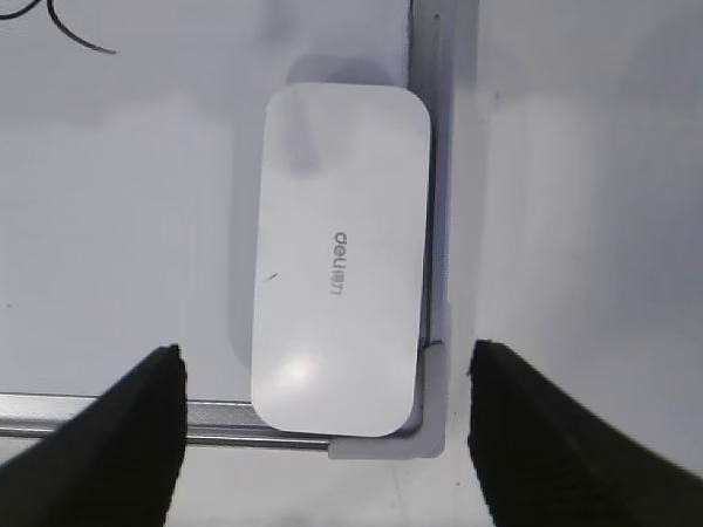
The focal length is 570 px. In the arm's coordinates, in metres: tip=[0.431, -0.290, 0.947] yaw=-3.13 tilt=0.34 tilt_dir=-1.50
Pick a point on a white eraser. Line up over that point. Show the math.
White eraser: at (339, 259)
Going straight down, the gripper lands at: (325, 308)
Gap right in the picture ≈ 0.005 m
Gap up in the picture ≈ 0.018 m
Picture right, in the arm's axes = (cos(yaw), sin(yaw)) = (cos(-3.13), sin(-3.13)) = (-1.000, -0.012)
Picture up, in the arm's axes = (-sin(yaw), cos(yaw)) = (0.012, -1.000)
Move = gap right * picture right + gap up * picture up = 0.005 * (-1.000, -0.012) + 0.018 * (0.012, -1.000) = (-0.005, -0.018) m
Target = tip + move = (0.431, -0.290) + (-0.005, -0.018) = (0.426, -0.308) m
Distance to move = sqrt((-0.005)^2 + (-0.018)^2) = 0.019 m
Lined up already (within 0.02 m)? 0.019 < 0.02, so yes
